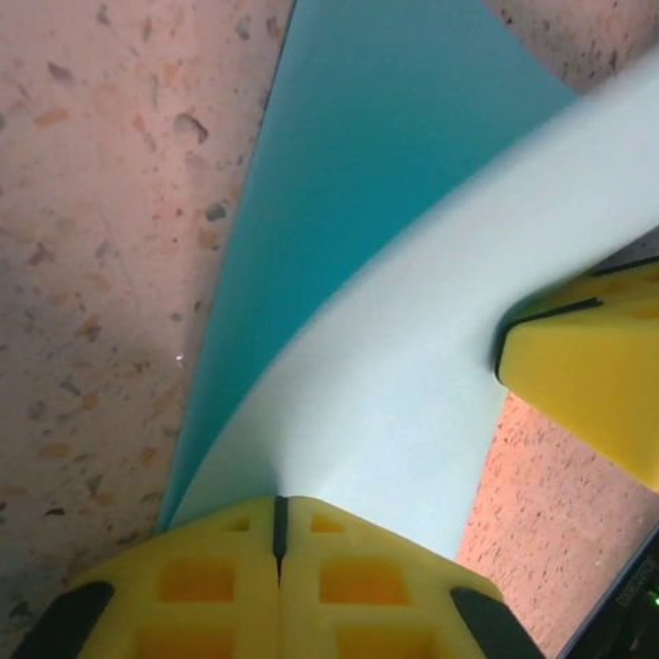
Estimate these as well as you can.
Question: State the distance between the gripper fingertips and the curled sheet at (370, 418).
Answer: 2.6cm

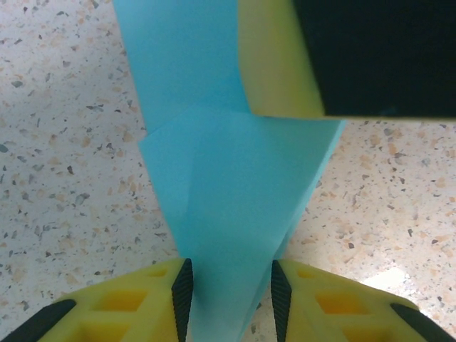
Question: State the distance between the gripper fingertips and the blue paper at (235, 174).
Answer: 3.5cm

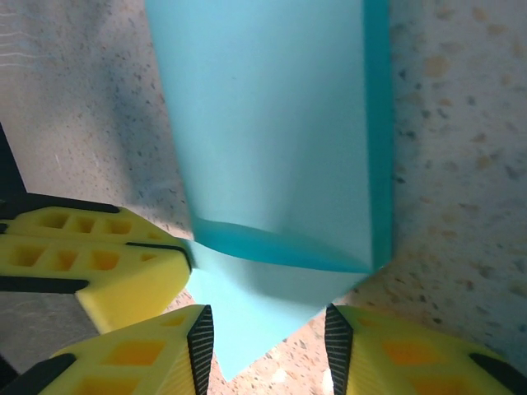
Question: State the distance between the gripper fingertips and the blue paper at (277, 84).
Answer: 6.6cm

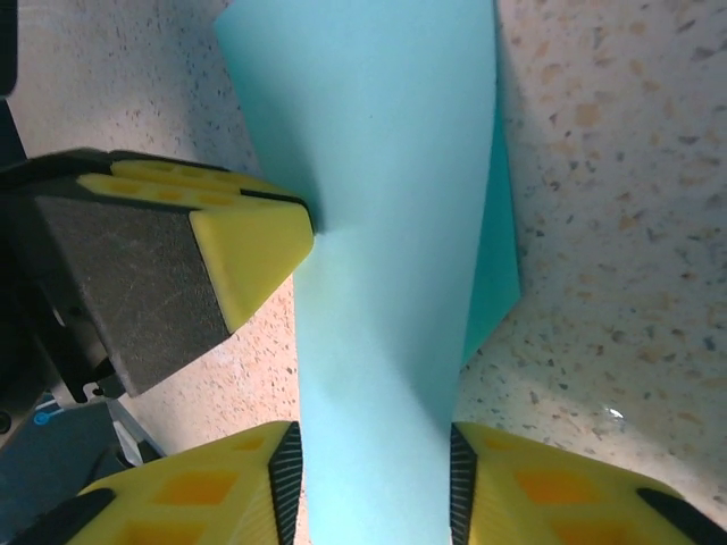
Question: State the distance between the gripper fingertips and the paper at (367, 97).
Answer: 8.5cm

